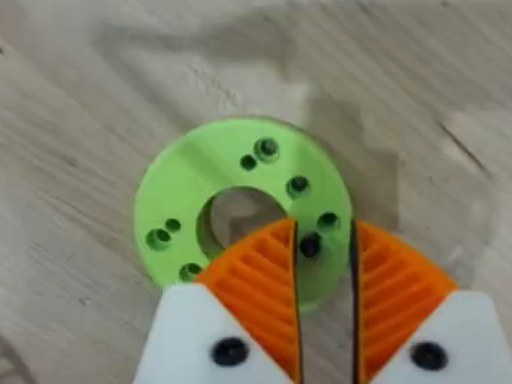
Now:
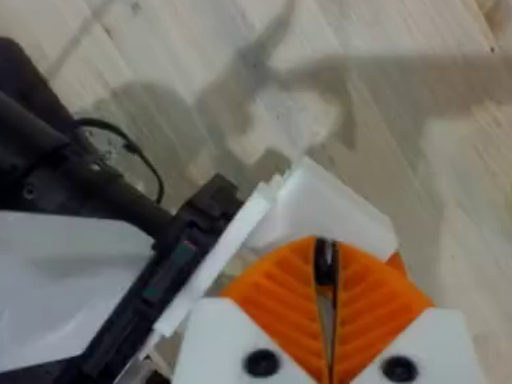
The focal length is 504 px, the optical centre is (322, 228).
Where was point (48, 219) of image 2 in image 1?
out of view
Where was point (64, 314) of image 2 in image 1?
out of view
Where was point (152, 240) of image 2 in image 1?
moved
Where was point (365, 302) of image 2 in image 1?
on the gripper
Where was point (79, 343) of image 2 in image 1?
out of view
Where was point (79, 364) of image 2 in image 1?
out of view
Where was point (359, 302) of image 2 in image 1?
on the gripper
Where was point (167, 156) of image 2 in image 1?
out of view
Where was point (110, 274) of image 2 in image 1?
out of view
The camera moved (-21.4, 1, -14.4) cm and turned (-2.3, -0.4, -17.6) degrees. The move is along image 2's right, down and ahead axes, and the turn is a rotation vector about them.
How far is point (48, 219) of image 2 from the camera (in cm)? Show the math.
Match in image 1: out of view, so can't triangulate
Depth ≈ 16.6 cm
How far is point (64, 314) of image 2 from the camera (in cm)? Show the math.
Match in image 1: out of view, so can't triangulate
Depth ≈ 17.7 cm
